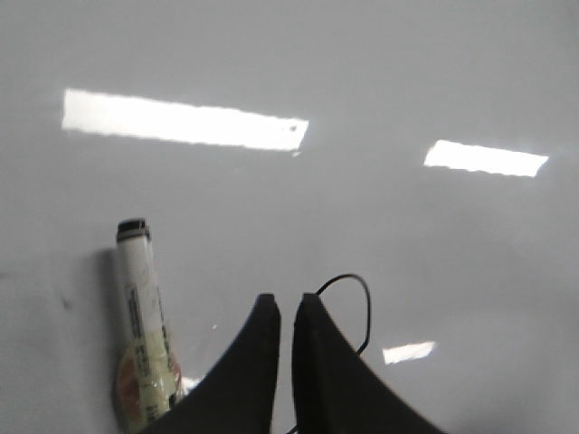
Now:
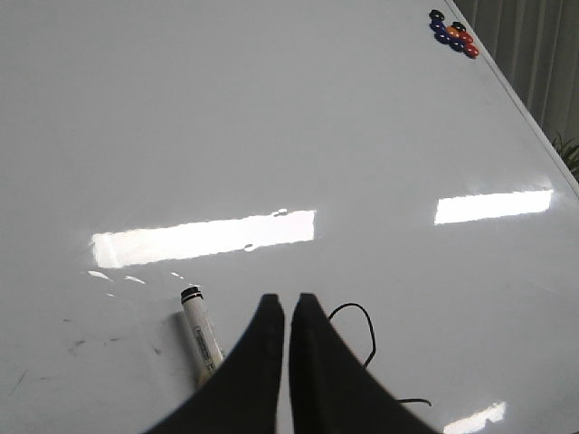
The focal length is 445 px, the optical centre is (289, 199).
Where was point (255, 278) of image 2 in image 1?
[233, 218]
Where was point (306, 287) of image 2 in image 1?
[299, 244]
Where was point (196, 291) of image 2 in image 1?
[143, 227]
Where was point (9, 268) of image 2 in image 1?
out of view
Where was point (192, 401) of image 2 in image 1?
on the gripper
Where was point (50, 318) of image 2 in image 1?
out of view
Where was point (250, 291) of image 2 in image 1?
[222, 236]
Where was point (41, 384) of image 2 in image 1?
out of view
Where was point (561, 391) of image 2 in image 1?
[556, 413]
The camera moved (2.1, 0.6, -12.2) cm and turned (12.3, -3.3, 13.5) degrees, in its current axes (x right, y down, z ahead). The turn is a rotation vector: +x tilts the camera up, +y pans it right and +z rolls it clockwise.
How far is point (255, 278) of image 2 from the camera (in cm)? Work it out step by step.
Same point in image 1: (233, 218)
Lens distortion: small
Corrected for the turn = (233, 218) rotated by (-12.3, 3.3, -13.5) degrees = (275, 325)
Disparity in y = 325 − 278 = 47 px
Pixels from centre = 325 − 199 = 126 px
Depth = (focal length × move down − pixels from centre × move ahead) ÷ disparity = (445 × 0.6 − 126 × (-12.2)) ÷ 47 = (267 − (-1537.2)) ÷ 47 = 1804.2 ÷ 47 = 38.4 cm
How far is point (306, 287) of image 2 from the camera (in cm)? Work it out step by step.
Same point in image 1: (299, 244)
Lens distortion: small
Corrected for the turn = (299, 244) rotated by (-12.3, 3.3, -13.5) degrees = (348, 337)
Disparity in y = 337 − 287 = 50 px
Pixels from centre = 337 − 199 = 138 px
Depth = (focal length × move down − pixels from centre × move ahead) ÷ disparity = (445 × 0.6 − 138 × (-12.2)) ÷ 50 = (267 − (-1683.6)) ÷ 50 = 1950.6 ÷ 50 = 39.0 cm
